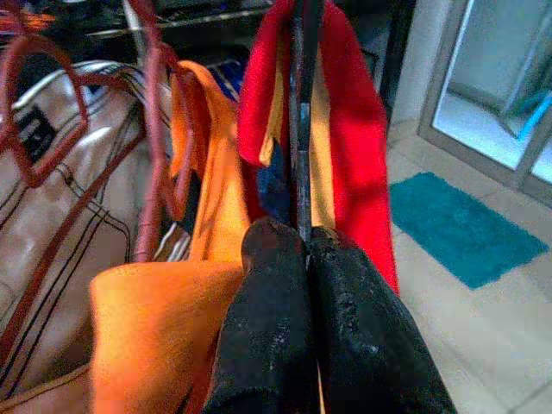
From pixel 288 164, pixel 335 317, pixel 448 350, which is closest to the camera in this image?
pixel 335 317

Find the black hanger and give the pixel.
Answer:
(304,113)

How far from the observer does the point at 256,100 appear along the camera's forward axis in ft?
0.386

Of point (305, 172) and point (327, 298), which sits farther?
point (305, 172)

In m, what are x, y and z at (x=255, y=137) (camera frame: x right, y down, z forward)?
(-0.007, -0.022, 0.118)

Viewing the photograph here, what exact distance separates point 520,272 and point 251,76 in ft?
3.625

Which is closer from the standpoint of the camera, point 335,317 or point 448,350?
point 335,317

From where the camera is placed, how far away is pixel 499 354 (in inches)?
32.47

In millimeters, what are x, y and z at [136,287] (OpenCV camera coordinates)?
(-34, 21, 85)

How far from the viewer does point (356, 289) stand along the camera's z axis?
6.5 cm

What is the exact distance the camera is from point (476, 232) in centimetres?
106.0

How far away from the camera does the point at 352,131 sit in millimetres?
140

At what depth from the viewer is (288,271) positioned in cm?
6.9

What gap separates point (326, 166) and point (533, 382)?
0.952m

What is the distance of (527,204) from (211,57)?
1.092 m

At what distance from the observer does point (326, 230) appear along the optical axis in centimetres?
9.2

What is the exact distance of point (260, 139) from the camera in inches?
4.65
